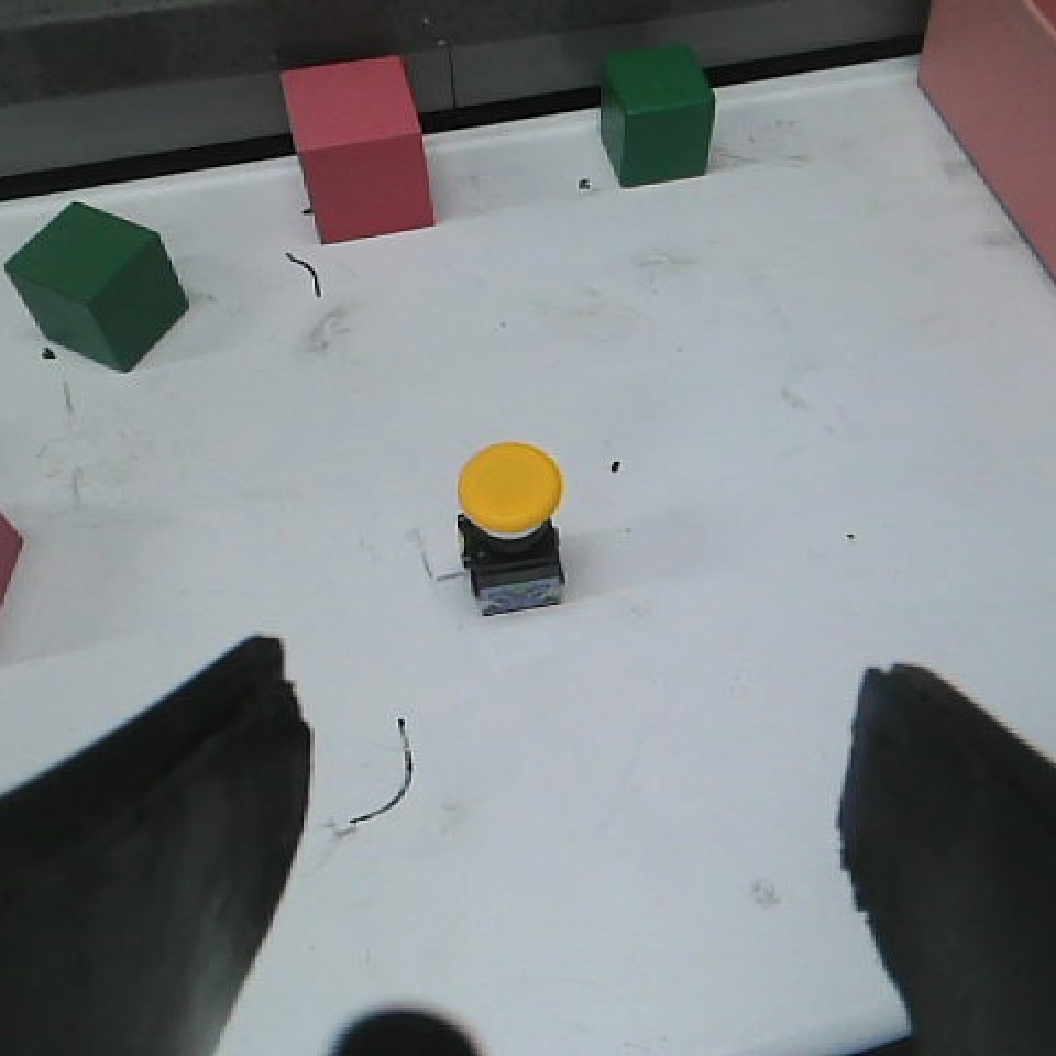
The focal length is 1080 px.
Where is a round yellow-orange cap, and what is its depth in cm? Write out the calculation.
Location: (511, 482)
Edges: (458, 489), (562, 489)
Apparent size = 562 − 458 = 104 px
Actual size ≈ 3.6 cm
Distance from the camera = focal length × actual size / apparent size = 1080 × 3.6 / 104 = 37.4 cm
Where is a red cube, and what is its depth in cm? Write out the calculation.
Location: (355, 119)
Edges: (300, 160), (420, 136)
Apparent size = √((420 − 300)² + (160 − 136)²) = 122 px
Actual size ≈ 5.7 cm
Distance from the camera = focal length × actual size / apparent size = 1080 × 5.7 / 122 = 50.5 cm
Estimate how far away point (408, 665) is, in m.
0.424
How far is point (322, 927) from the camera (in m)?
0.370
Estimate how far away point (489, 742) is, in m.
0.408
